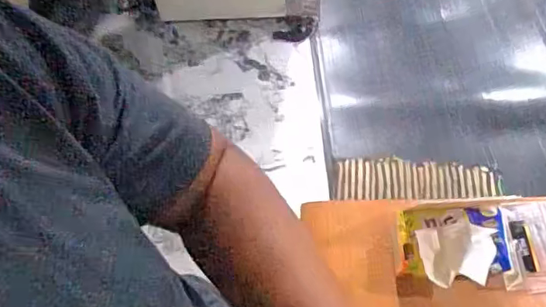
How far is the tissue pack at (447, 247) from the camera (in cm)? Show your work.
Edge pixels: (398, 247), (508, 246)
Physical size ≈ 18.0 cm
Size in pixels = √((508 − 398)² + (247 − 246)²) = 110 px
Focal length ≈ 490 px
Distance = focal length × physical size ÷ size in pixels = 490 × 18.0 ÷ 110 = 80.2 cm
